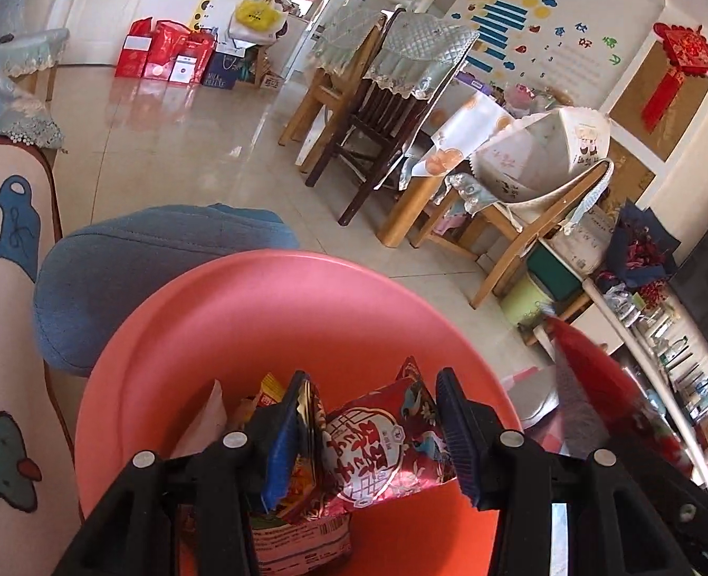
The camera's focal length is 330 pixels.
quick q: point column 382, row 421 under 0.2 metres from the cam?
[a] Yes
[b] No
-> [a] Yes
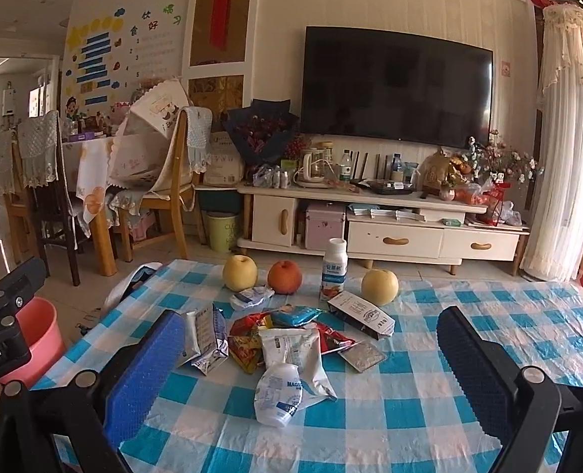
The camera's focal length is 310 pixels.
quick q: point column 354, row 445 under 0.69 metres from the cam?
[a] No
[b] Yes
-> [b] Yes
